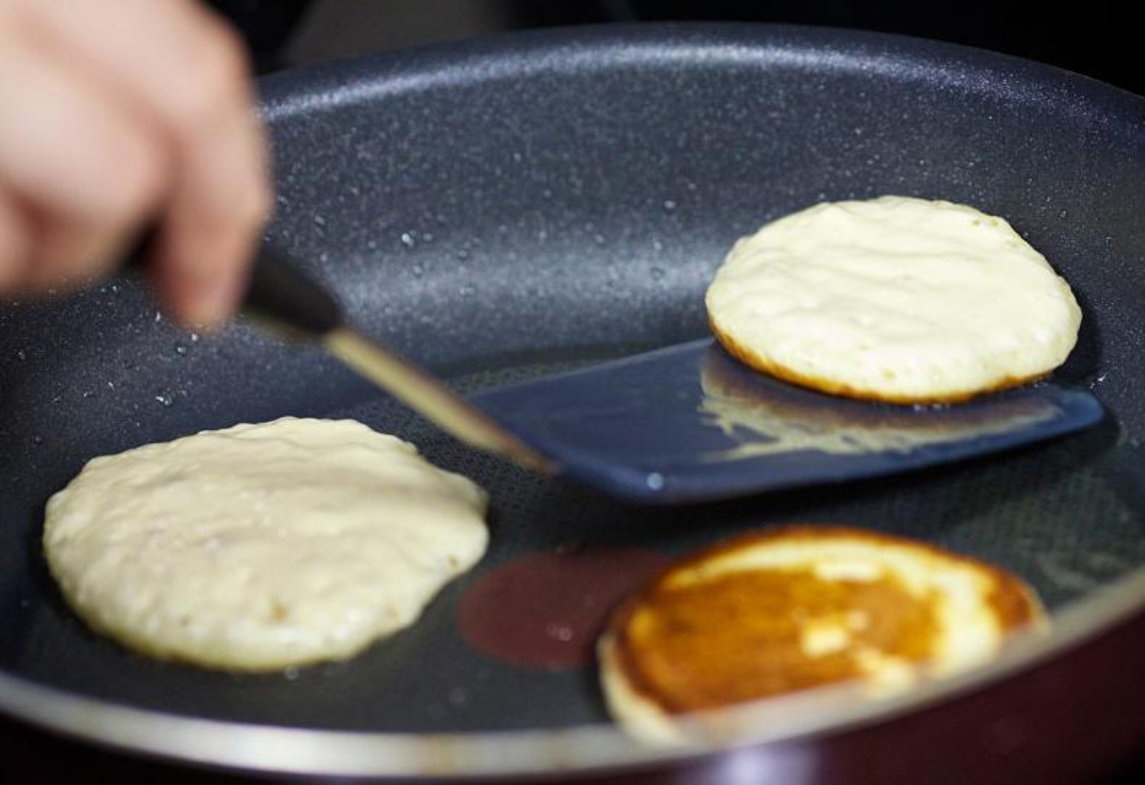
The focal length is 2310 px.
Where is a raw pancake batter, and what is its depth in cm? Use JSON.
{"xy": [261, 543], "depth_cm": 50.5}
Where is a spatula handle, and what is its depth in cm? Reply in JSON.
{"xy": [290, 297], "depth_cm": 45.3}
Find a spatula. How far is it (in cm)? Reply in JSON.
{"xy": [673, 410], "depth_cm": 53.3}
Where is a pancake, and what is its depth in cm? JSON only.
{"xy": [803, 622], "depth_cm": 45.7}
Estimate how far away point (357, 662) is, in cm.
49.2
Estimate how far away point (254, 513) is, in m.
0.515
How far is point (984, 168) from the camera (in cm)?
59.9
